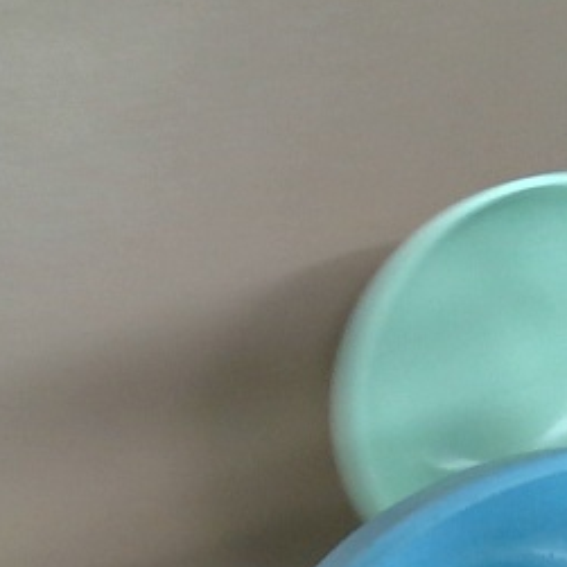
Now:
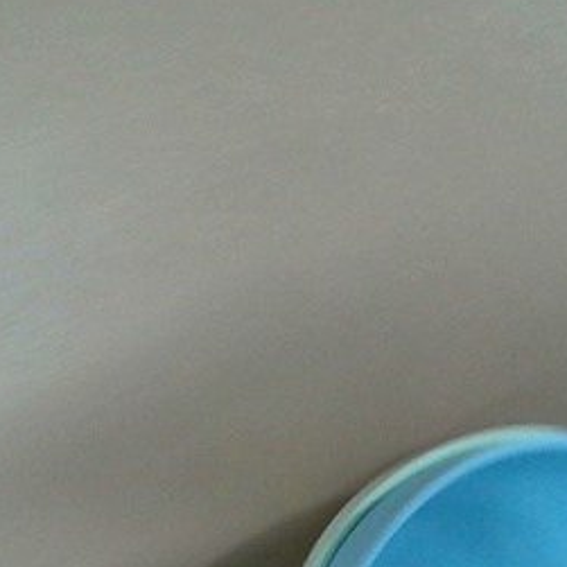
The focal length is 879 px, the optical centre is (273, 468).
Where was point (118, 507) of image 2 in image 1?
[188, 199]
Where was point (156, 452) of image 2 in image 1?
[234, 155]
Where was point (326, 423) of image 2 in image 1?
[397, 165]
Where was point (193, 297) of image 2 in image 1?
[299, 8]
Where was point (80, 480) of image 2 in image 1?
[158, 164]
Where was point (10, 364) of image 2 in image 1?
[115, 34]
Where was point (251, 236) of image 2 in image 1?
out of view
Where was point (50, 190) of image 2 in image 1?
out of view
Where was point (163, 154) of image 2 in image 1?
out of view
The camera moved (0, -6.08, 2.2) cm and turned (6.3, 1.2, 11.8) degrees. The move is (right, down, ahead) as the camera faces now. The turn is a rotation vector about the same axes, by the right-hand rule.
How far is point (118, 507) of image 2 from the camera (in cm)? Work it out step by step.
Same point in image 1: (188, 199)
Lens distortion: small
Corrected for the turn = (188, 199) rotated by (-6.3, -1.2, -11.8) degrees = (130, 325)
Disparity in y = 325 − 507 = -182 px
Pixels from centre = 325 − 468 = -143 px
Depth = (focal length × move down − pixels from centre × move ahead) ÷ disparity = (879 × (-6.08) − (-143) × 2.2) ÷ (-182) = (-5344.32 − (-314.6)) ÷ (-182) = -5029.72 ÷ (-182) = 27.6 cm
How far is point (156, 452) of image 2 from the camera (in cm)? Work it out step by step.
Same point in image 1: (234, 155)
Lens distortion: small
Corrected for the turn = (234, 155) rotated by (-6.3, -1.2, -11.8) degrees = (166, 275)
Disparity in y = 275 − 452 = -177 px
Pixels from centre = 275 − 468 = -193 px
Depth = (focal length × move down − pixels from centre × move ahead) ÷ disparity = (879 × (-6.08) − (-193) × 2.2) ÷ (-177) = (-5344.32 − (-424.6)) ÷ (-177) = -4919.72 ÷ (-177) = 27.8 cm
